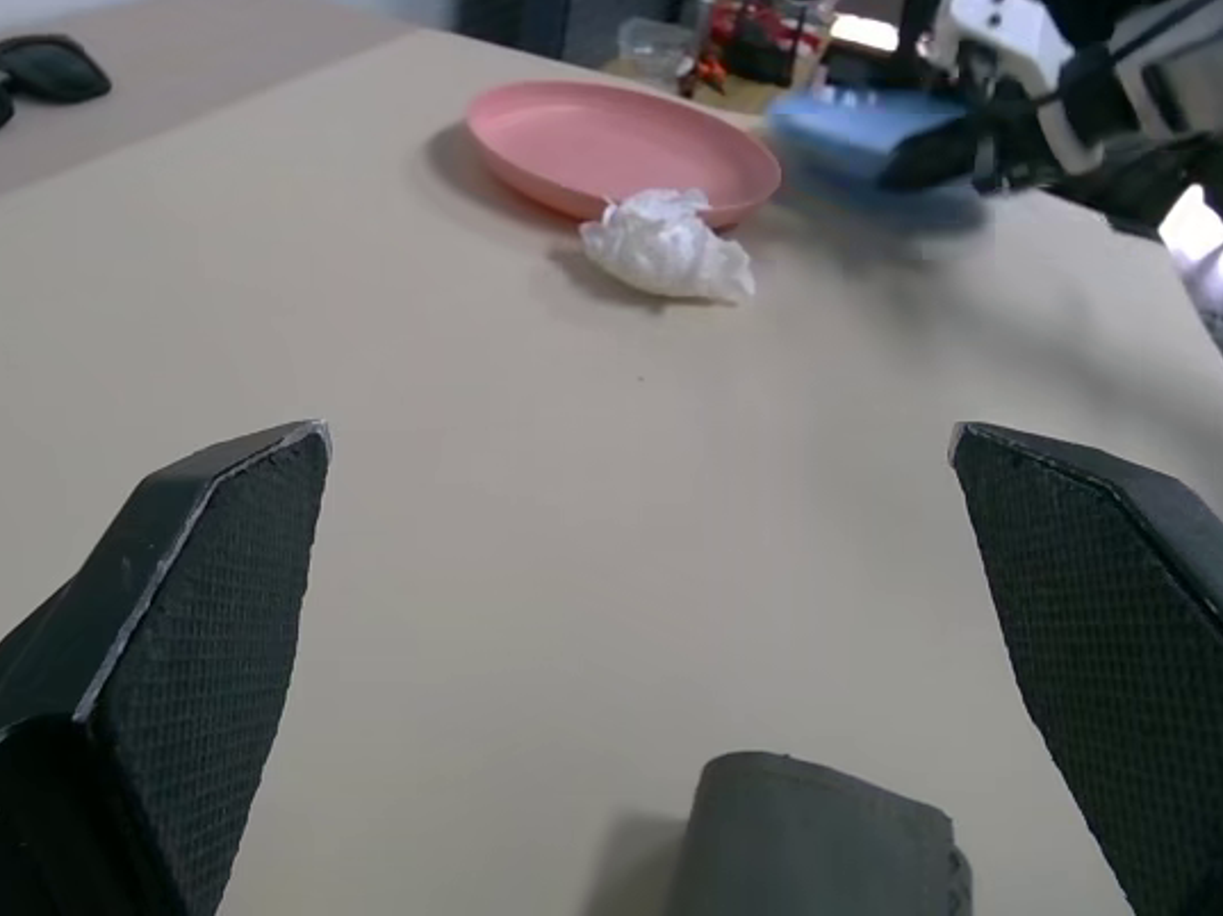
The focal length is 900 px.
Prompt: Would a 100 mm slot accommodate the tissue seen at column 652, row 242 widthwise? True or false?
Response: true

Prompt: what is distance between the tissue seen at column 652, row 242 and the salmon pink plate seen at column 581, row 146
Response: 17 cm

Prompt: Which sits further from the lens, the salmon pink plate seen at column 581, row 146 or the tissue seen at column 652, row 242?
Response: the salmon pink plate

